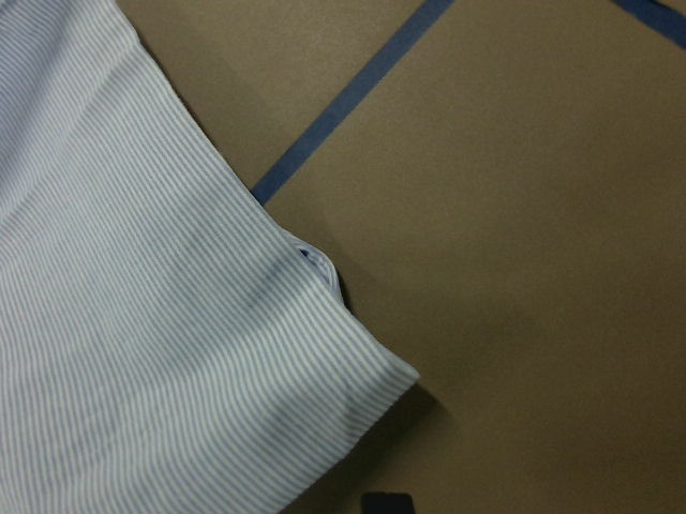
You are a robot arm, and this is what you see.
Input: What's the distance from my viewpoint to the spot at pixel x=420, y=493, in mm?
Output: 183
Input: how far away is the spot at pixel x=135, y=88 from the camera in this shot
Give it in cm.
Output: 22.7
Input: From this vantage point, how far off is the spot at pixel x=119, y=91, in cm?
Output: 23.1
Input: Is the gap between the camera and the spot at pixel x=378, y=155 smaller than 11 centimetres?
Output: no
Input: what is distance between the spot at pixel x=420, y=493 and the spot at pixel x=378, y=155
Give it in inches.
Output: 5.2
